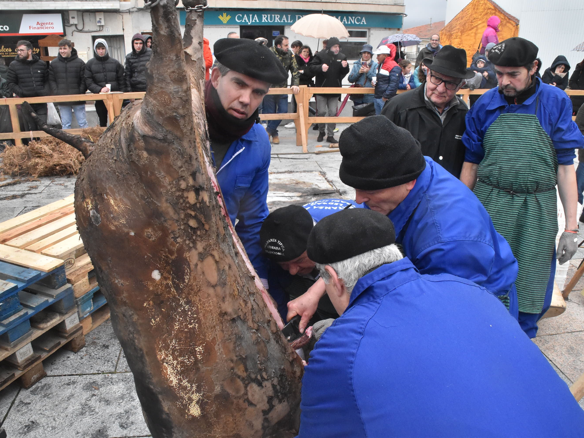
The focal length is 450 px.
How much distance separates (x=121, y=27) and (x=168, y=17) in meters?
17.8

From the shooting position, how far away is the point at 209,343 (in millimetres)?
1406

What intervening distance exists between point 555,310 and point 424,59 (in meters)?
2.05

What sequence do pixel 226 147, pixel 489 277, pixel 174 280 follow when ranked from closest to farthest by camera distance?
pixel 174 280 < pixel 489 277 < pixel 226 147

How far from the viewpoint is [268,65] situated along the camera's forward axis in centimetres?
207

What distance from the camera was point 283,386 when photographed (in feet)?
5.25

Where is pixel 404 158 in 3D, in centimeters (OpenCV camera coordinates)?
(42, -22, 165)

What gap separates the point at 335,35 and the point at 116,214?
10679 millimetres

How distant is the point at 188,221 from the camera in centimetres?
129

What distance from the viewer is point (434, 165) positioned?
1.90 metres

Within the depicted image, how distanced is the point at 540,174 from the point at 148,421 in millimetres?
2419

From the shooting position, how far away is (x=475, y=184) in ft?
9.63

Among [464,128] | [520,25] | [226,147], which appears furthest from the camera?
[520,25]

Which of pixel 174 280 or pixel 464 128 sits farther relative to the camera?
pixel 464 128

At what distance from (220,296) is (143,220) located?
34cm

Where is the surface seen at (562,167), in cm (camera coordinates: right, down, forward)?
(164, -31, 270)

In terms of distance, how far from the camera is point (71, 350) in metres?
3.00

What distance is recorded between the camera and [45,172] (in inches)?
268

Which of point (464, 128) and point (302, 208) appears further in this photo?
point (464, 128)

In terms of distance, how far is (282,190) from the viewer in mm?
6180

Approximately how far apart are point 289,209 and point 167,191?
1.15 meters

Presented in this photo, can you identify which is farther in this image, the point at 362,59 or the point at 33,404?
the point at 362,59

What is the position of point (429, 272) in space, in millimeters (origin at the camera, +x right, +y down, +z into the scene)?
(497, 193, 1611)
